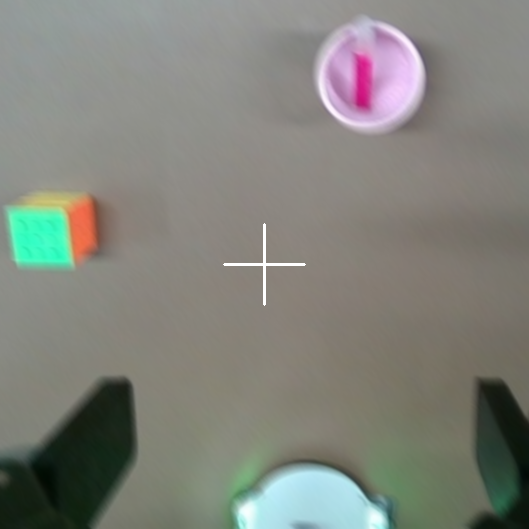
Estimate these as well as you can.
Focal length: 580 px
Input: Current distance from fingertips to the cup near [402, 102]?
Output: 39.8 cm
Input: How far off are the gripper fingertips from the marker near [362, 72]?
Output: 40.2 cm
